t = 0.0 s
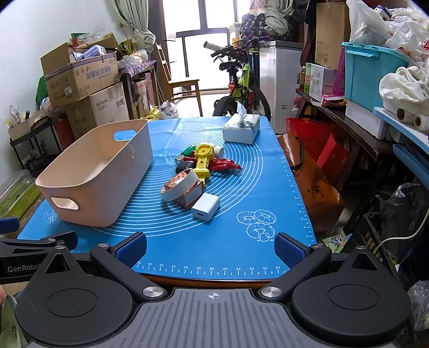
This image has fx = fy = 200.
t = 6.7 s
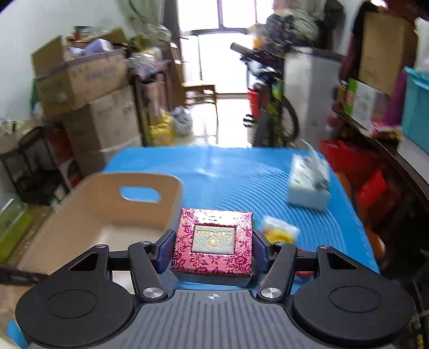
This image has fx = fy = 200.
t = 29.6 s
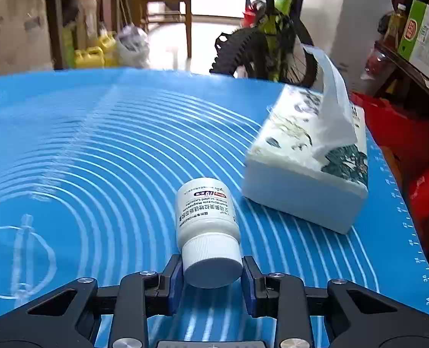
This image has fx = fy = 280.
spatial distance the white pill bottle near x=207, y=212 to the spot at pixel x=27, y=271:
14 centimeters
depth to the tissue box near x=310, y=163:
19 centimeters
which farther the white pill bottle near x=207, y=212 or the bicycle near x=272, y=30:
The bicycle
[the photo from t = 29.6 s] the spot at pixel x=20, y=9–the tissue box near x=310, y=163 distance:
105 centimeters
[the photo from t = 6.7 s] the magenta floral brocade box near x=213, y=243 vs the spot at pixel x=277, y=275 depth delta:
5 centimeters
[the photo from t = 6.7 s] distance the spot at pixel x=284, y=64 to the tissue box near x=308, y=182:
179 centimeters
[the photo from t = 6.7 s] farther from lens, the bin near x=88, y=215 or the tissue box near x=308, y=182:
The tissue box
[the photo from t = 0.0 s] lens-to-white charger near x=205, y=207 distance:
35 centimeters
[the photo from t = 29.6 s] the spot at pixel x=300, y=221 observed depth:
21 centimeters
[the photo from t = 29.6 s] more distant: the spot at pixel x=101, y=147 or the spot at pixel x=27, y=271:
The spot at pixel x=101, y=147
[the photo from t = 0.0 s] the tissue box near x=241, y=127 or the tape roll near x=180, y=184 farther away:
The tissue box
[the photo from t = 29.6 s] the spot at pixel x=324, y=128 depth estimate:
19 centimeters
